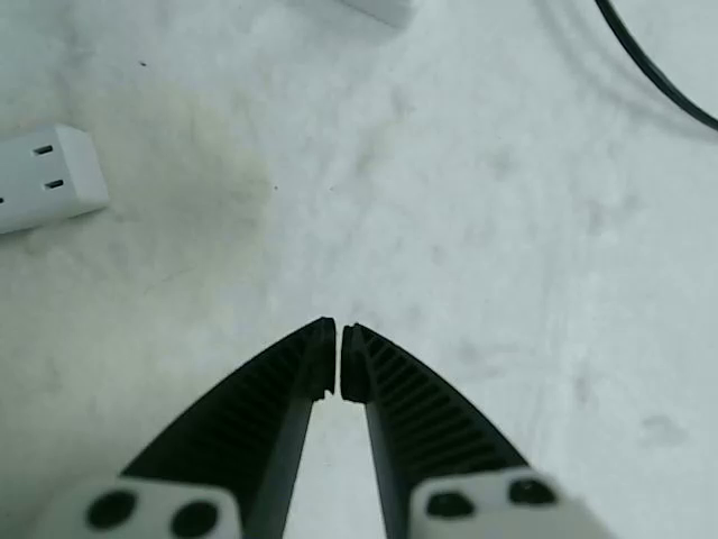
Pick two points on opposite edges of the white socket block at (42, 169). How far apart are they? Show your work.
True size ~ 3.1 cm
Opposite edges: (32, 130), (56, 220)
Apparent size = sqrt((56 - 32)**2 + (220 - 130)**2) = 93 px
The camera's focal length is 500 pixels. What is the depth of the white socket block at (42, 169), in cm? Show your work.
Depth = focal length * true size / apparent size = 500 * 3.1 / 93 = 16.7 cm
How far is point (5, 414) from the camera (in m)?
0.197
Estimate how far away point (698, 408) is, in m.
0.215
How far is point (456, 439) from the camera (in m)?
0.093
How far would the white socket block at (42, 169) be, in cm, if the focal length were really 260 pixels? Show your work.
Depth = focal length * true size / apparent size = 260 * 3.1 / 93 = 8.7 cm
